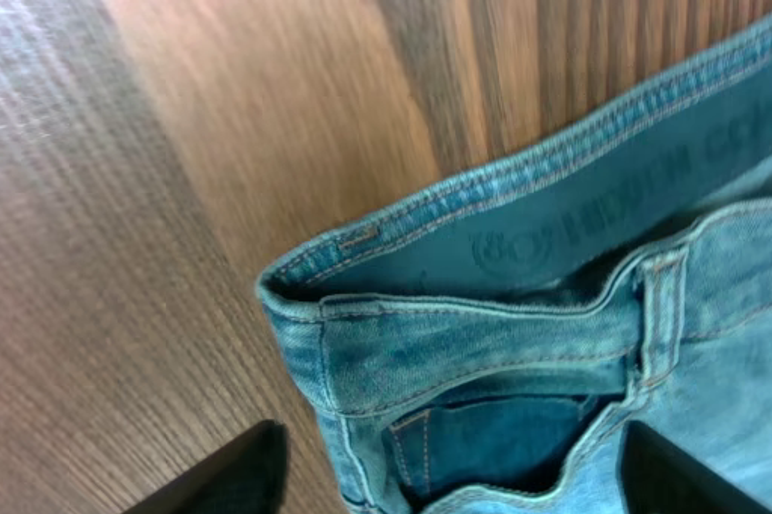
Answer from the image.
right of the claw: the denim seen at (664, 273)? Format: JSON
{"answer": true}
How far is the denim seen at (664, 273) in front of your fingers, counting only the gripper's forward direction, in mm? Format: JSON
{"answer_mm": 55}
